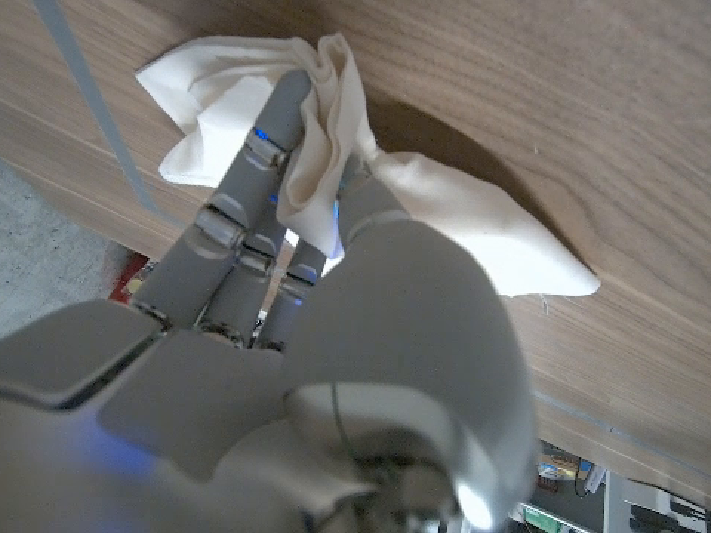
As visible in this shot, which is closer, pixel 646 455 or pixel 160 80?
pixel 160 80

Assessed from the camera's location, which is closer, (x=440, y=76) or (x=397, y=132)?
(x=440, y=76)

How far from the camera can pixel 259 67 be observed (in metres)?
0.147

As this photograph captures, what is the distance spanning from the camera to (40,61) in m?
0.214

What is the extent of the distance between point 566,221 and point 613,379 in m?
0.248

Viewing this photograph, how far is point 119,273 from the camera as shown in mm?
866

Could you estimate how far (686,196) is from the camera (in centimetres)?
15.4

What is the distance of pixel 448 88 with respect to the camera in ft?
0.475

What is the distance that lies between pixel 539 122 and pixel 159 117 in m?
0.235

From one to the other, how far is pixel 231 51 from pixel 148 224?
35.9cm

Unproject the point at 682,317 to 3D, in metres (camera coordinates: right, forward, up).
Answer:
(0.209, 0.226, -0.031)

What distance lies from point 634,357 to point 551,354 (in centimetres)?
6.5

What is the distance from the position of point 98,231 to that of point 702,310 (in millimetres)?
749

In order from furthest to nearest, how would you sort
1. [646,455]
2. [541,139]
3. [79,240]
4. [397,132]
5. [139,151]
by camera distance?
[79,240], [646,455], [139,151], [397,132], [541,139]

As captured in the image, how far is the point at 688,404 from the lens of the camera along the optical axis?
1.107 ft

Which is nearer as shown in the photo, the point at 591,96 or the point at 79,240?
the point at 591,96

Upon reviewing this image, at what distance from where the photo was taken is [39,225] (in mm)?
525

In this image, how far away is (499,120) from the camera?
151 mm

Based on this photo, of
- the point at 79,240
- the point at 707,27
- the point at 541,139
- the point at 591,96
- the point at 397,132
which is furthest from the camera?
the point at 79,240

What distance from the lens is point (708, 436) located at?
388mm

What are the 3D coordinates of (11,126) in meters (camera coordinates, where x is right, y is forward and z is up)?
(-0.356, 0.317, 0.134)

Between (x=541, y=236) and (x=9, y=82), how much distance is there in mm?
400

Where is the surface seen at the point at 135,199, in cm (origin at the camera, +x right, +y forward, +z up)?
(-25.9, 37.0, 7.3)
